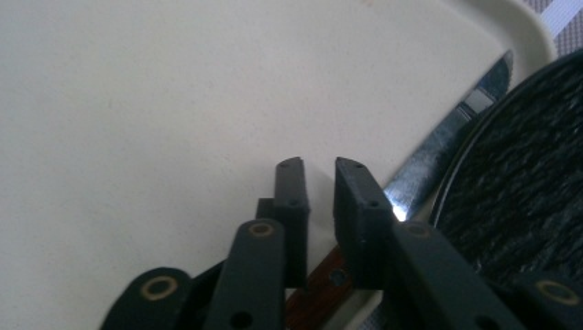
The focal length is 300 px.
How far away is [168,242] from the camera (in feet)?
0.402

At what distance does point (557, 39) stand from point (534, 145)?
6.5 cm

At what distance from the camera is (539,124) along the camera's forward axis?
103mm

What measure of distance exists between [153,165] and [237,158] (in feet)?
0.122

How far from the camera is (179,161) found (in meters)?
0.129

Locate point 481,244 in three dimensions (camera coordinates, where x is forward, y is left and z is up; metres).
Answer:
(0.098, -0.063, -0.026)

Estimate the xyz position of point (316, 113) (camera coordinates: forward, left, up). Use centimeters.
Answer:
(12.9, -1.1, 2.2)

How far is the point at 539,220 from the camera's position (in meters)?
0.102

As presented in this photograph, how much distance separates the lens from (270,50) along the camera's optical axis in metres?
0.137

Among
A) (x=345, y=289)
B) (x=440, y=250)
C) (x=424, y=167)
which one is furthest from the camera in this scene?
(x=424, y=167)

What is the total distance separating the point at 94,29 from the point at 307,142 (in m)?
0.120

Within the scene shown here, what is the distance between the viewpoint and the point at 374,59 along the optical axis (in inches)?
5.21

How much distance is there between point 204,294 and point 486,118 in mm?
102

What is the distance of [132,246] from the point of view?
0.123m

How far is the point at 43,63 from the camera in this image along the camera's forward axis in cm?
14.4

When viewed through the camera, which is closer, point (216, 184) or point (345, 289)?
point (345, 289)

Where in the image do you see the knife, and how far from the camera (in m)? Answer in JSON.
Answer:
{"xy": [439, 158], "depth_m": 0.120}

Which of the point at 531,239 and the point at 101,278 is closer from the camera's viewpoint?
the point at 531,239
